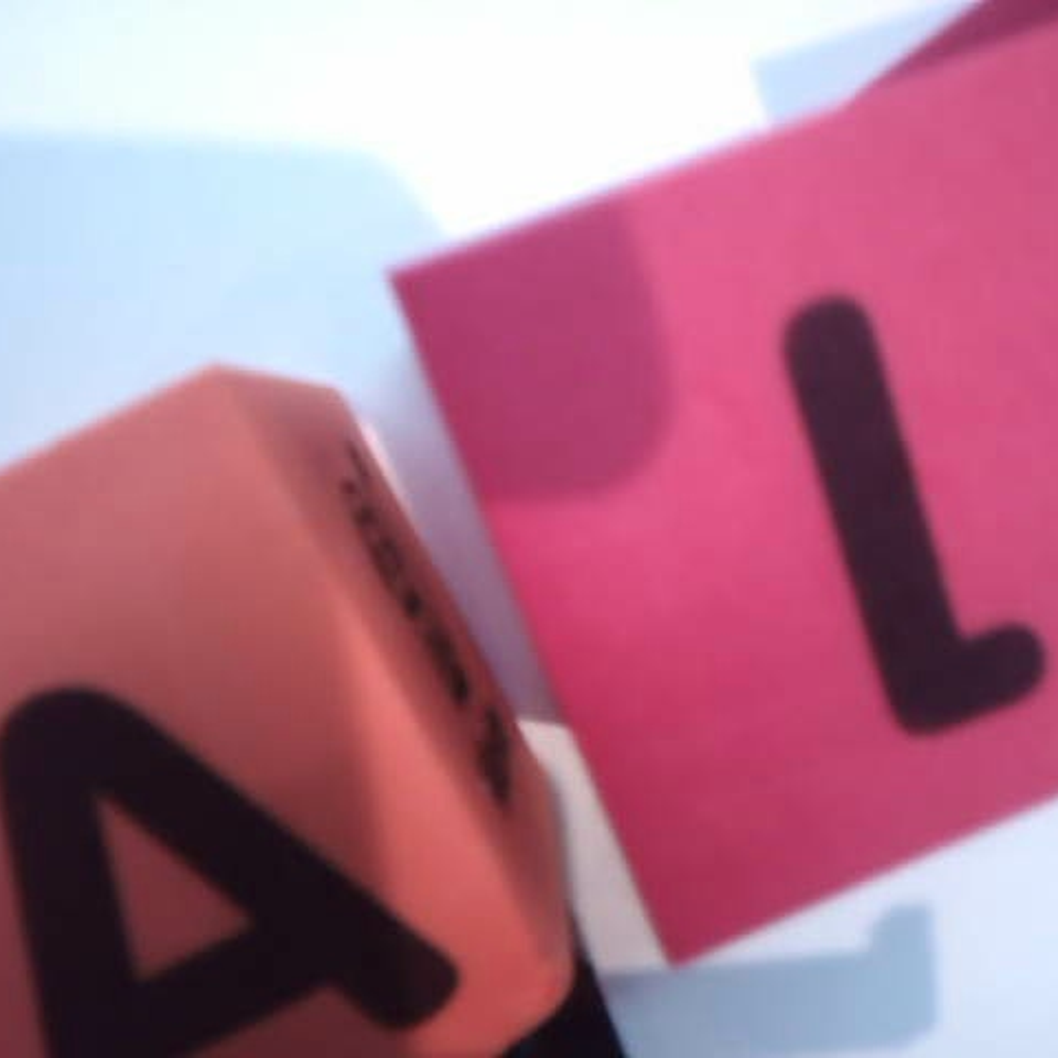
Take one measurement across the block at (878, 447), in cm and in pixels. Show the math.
Actual size ≈ 5.0 cm
Opposite edges: (743, 143), (1035, 802)
Size in pixels = √((1035 - 743)² + (802 - 143)²) = 721 px
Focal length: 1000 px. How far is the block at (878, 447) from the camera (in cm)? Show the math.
Distance = focal length × actual size / size in pixels = 1000 × 5.0 / 721 = 6.9 cm
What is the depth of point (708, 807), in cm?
6.9
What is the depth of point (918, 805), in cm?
7.1
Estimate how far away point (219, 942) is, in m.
0.07
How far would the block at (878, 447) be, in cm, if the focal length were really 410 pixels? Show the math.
Distance = focal length × actual size / size in pixels = 410 × 5.0 / 721 = 2.8 cm
